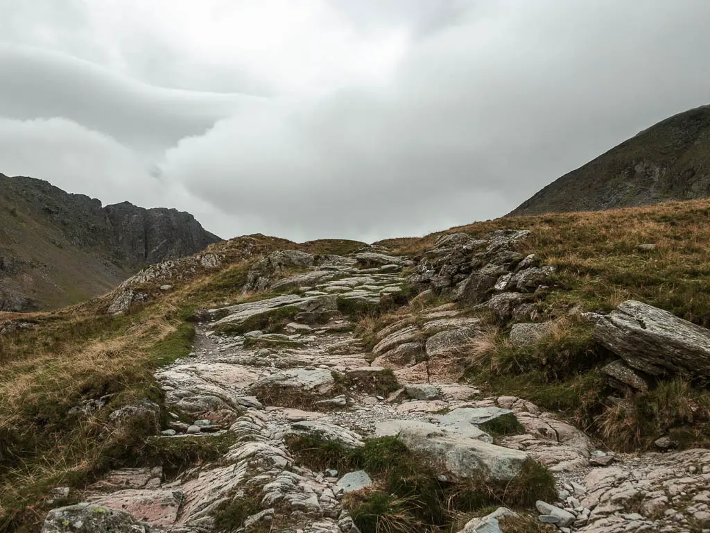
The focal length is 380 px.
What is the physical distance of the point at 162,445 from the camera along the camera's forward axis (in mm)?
6906

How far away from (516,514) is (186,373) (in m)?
9.59

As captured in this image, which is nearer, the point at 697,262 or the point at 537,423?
the point at 537,423

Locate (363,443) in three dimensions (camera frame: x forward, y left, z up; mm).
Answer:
(7316, -169, -3438)

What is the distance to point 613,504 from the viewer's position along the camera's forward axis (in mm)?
4941

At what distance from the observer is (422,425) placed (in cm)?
748

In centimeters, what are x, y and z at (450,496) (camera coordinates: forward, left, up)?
(555, -141, -340)

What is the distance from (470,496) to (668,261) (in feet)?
44.2

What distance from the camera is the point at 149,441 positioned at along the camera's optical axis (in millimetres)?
6902

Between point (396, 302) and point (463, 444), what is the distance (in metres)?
15.4

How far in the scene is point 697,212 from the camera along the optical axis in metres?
25.6

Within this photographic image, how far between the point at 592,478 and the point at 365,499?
3.50 metres

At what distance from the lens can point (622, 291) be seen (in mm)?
11797

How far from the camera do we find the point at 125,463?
6.57 m

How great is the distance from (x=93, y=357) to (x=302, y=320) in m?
10.4

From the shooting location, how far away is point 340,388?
11.2 meters

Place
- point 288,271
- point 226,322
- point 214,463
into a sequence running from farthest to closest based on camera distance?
point 288,271 → point 226,322 → point 214,463

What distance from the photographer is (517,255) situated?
17.5 m

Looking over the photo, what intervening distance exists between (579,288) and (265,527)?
40.8ft

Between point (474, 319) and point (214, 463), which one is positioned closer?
point (214, 463)

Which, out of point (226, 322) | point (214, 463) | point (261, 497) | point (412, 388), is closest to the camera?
point (261, 497)

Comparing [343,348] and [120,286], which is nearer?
[343,348]

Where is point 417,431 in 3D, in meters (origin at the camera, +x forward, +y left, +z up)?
(6.76, -1.12, -2.96)
